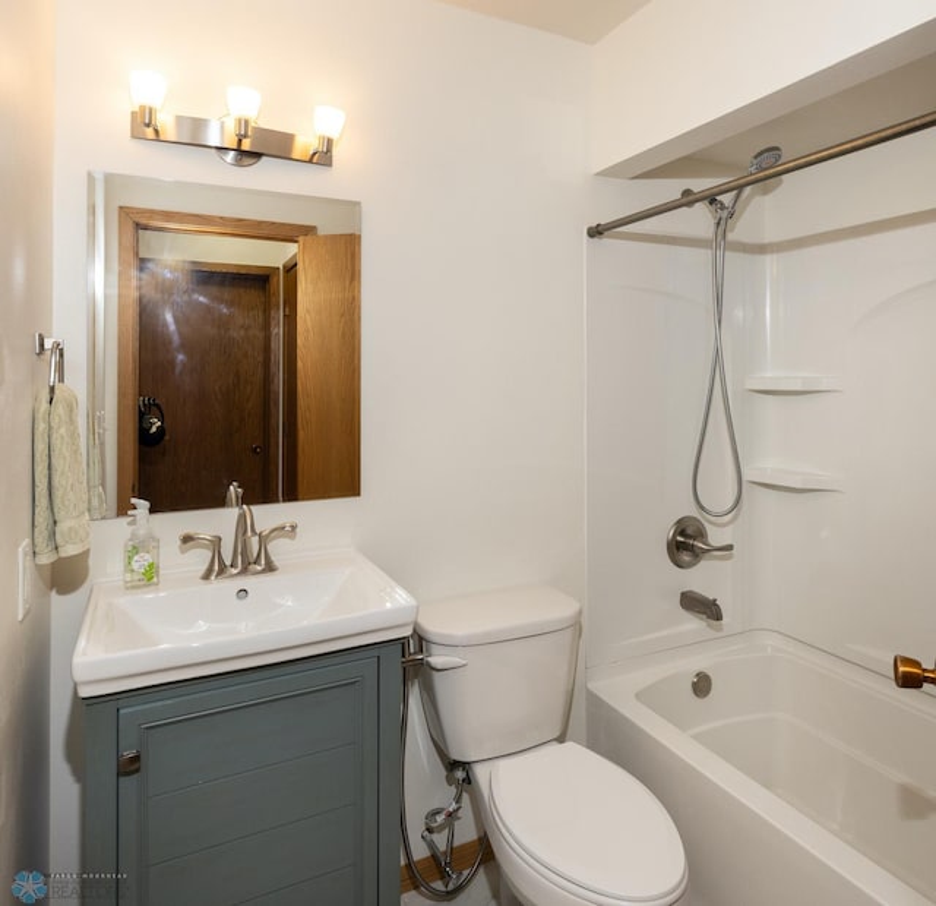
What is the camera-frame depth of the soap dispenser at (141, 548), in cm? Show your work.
Edges: (141, 499), (141, 587)
Physical size parallel to the image plane ≈ 21.3 cm
Size in pixels = 587 - 499 = 88 px
Focal length ≈ 650 px
Distance = focal length * physical size / size in pixels = 650 * 21.3 / 88 = 157.3 cm
